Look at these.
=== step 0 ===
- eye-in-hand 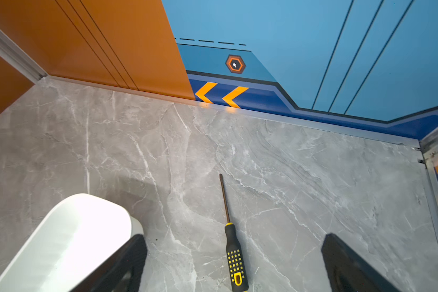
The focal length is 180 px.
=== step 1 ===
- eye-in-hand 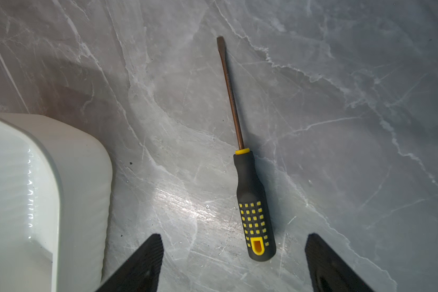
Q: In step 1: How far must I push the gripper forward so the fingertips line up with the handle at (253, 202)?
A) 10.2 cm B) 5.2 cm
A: B
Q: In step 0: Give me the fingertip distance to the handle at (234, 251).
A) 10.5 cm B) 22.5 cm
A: B
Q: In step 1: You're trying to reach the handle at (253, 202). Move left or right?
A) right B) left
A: A
